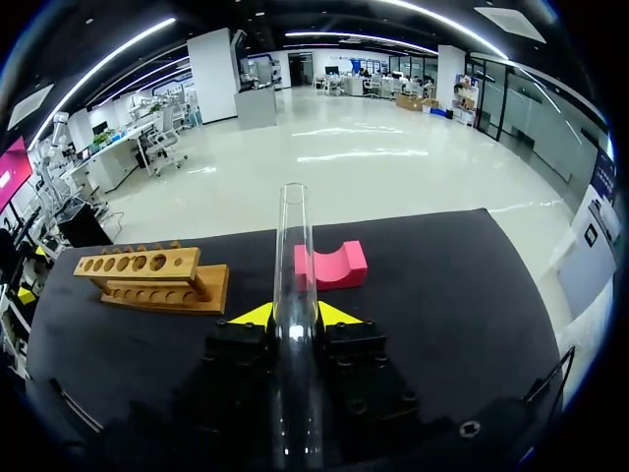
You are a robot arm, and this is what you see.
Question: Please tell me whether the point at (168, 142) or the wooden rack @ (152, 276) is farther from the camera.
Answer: The point at (168, 142)

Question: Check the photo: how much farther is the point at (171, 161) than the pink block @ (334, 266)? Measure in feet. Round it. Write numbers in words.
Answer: Seven feet

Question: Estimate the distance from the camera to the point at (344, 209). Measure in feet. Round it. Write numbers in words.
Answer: Five feet

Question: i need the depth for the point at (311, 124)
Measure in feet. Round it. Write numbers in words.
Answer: Eleven feet

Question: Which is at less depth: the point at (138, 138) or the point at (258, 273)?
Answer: The point at (258, 273)

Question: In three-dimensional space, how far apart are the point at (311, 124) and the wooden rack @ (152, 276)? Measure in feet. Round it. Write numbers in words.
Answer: Twelve feet

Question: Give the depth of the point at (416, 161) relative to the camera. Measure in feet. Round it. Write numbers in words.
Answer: Seven feet

